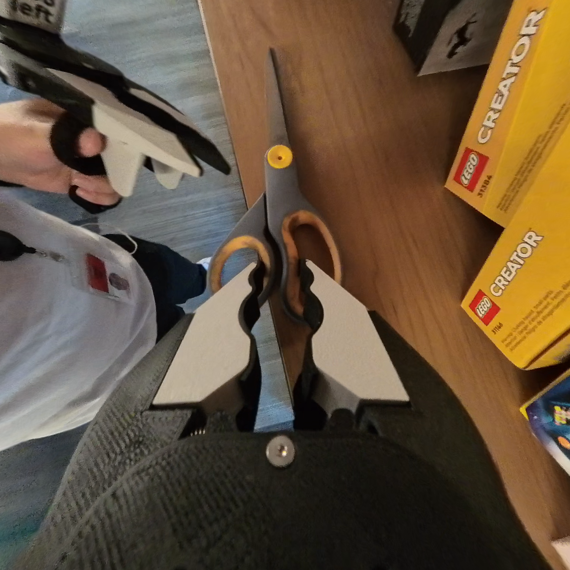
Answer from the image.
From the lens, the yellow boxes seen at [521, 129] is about 11.5 cm away.
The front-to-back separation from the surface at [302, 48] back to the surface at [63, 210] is 123.4 cm.
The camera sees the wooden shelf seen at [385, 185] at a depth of 17.0 cm.
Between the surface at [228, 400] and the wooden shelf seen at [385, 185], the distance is 17.0 cm.
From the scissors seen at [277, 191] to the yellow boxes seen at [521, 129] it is 12.4 cm.
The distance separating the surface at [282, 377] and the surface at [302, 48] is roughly 126.8 cm.
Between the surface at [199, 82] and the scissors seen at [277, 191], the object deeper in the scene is the surface at [199, 82].
